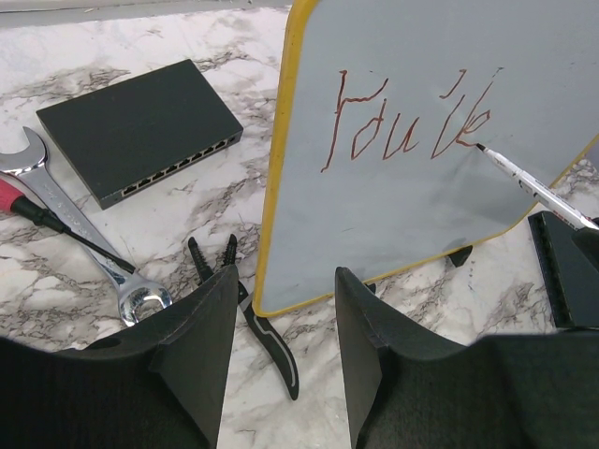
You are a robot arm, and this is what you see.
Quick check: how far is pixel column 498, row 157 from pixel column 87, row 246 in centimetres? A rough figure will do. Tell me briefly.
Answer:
Around 33 cm.
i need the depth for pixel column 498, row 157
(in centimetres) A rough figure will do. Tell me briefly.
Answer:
26 cm from the camera.
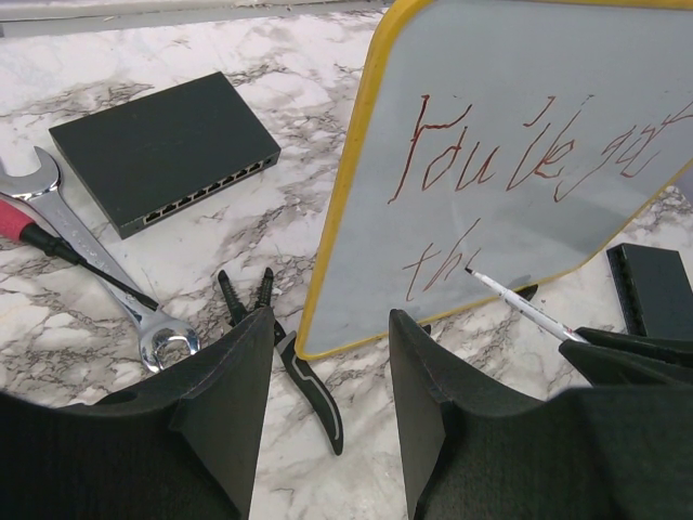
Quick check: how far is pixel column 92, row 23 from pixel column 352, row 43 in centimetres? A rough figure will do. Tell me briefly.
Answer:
Around 28 cm.
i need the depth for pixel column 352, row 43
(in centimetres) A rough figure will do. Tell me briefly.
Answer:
52 cm from the camera.
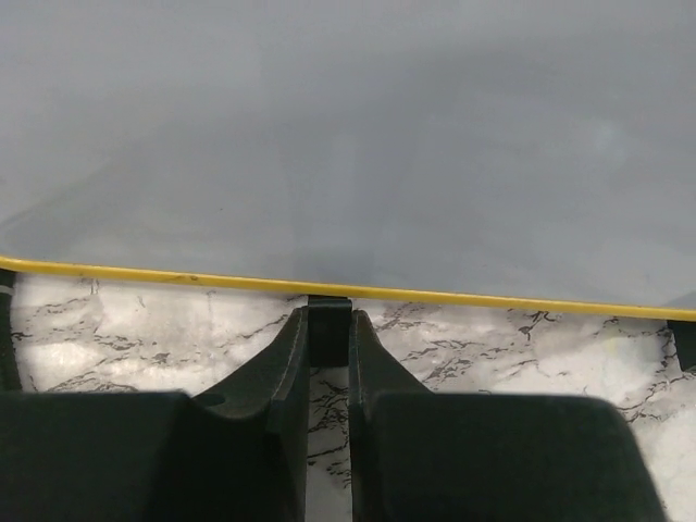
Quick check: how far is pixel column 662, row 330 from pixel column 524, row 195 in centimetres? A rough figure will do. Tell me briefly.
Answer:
Around 8 cm.
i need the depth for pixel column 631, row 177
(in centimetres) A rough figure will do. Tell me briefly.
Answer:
18 cm from the camera.
